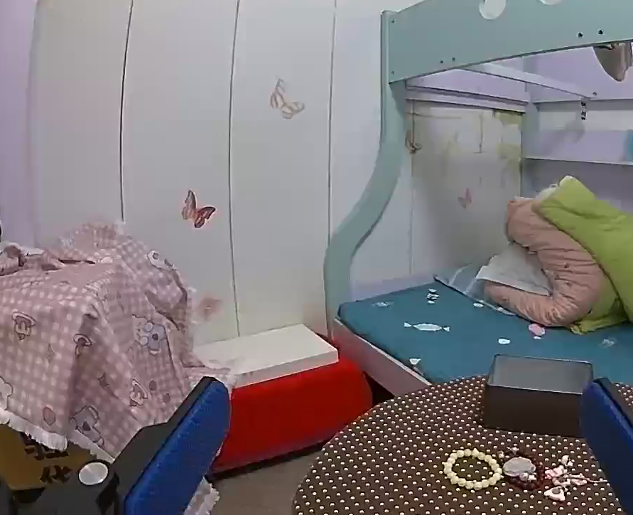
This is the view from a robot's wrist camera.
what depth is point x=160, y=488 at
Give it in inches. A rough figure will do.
~3 in.

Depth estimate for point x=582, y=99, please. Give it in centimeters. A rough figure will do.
~174 cm.

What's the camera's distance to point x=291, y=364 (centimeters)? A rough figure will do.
~144 cm.

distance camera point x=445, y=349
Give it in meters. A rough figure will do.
~1.37 m.

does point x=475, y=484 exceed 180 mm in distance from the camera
Yes.

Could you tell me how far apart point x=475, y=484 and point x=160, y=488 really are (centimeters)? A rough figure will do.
~43 cm.

